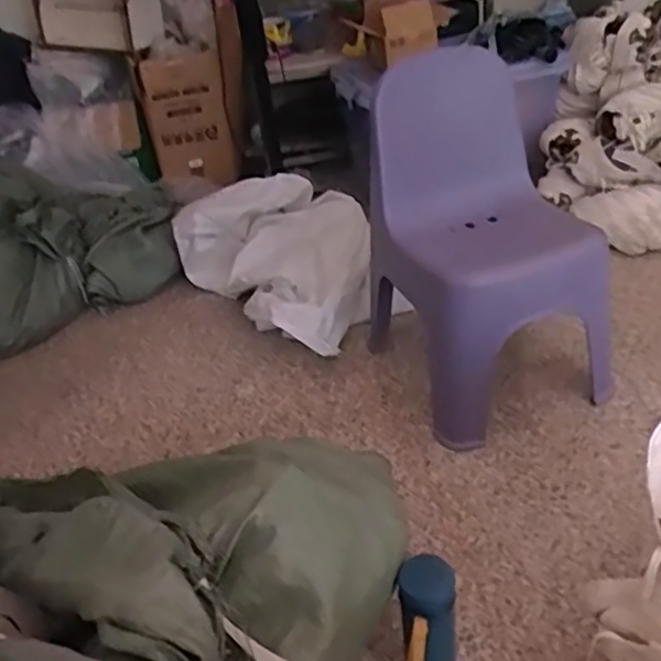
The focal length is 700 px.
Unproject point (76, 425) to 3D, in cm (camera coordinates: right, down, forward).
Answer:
(-45.8, 17.2, 126.5)

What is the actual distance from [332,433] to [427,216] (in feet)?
1.366

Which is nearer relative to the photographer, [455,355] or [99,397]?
[455,355]

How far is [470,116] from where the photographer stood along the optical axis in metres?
1.161

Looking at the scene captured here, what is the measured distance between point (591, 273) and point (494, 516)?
0.416 meters

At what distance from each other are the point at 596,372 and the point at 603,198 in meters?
0.565

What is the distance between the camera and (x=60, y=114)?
159.7 cm

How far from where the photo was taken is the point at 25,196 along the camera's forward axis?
132.6 cm

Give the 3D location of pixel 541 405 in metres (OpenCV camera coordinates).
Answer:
(0.377, 0.135, 1.253)

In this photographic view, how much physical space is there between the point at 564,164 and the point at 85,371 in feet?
3.889

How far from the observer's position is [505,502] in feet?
3.590

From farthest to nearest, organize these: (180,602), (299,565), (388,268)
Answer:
1. (388,268)
2. (299,565)
3. (180,602)

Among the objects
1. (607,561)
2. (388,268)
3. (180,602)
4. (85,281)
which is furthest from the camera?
(85,281)

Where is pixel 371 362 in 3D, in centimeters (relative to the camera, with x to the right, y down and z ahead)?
(8.0, 6.3, 135.9)

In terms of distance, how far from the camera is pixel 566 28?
1730 mm

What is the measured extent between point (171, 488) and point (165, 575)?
24.4 cm

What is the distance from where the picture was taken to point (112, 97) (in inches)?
64.12

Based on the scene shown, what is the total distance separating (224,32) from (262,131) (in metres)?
0.302

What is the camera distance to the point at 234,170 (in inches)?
70.74

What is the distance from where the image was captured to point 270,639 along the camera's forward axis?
2.253 ft

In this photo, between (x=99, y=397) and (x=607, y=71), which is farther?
(x=607, y=71)

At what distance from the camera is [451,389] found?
1.158m

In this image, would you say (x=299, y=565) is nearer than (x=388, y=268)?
Yes
